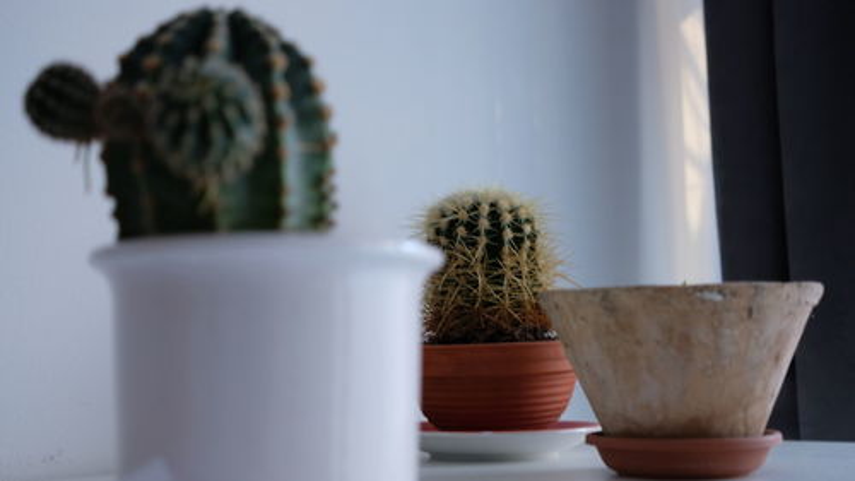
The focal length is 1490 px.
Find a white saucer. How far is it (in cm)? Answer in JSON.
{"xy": [503, 442], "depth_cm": 96.0}
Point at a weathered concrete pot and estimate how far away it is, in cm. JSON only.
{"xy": [681, 351], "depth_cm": 82.9}
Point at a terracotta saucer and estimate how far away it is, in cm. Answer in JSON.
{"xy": [684, 456], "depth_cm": 83.7}
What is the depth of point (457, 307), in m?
1.040
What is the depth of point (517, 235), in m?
1.051
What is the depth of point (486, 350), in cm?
99.5
